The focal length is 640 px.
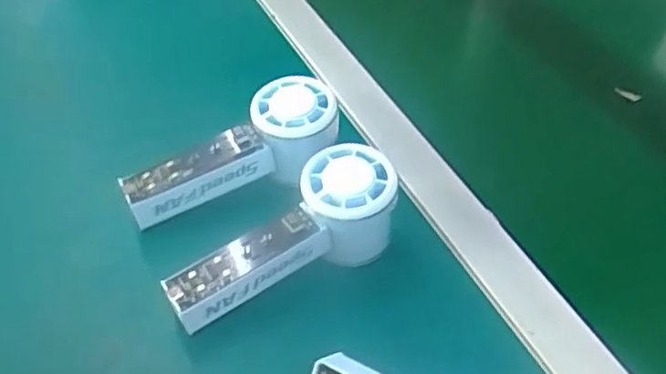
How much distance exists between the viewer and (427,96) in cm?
160.8

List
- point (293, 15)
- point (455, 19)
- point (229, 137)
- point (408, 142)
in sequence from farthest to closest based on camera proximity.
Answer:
point (455, 19)
point (293, 15)
point (408, 142)
point (229, 137)

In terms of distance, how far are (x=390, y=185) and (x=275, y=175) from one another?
0.104m

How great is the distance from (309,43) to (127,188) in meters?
0.277

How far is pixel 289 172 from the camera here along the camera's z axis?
1.481ft

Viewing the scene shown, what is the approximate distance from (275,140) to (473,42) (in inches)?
42.69

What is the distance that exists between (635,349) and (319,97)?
1062mm

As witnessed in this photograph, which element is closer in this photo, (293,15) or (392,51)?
(293,15)

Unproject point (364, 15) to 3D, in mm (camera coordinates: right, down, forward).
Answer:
(75, -408, 1517)

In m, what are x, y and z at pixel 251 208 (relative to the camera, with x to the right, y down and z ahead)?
(-0.058, 0.015, 0.457)

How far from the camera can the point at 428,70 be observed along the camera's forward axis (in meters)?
1.557

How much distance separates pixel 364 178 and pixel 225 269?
96mm

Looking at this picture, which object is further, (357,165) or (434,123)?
(434,123)

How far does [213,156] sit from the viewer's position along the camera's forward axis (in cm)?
42.1

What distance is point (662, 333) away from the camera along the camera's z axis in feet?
3.875

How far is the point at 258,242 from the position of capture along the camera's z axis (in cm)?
37.5

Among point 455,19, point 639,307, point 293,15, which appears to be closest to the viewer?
point 293,15

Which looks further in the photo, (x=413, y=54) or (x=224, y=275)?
(x=413, y=54)

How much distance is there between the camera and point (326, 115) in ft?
1.380

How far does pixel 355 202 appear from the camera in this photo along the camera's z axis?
0.371 meters

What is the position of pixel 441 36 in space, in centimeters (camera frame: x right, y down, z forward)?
(25.2, -35.0, 149.3)

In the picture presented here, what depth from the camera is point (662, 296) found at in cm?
116.8

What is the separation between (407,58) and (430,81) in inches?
3.16
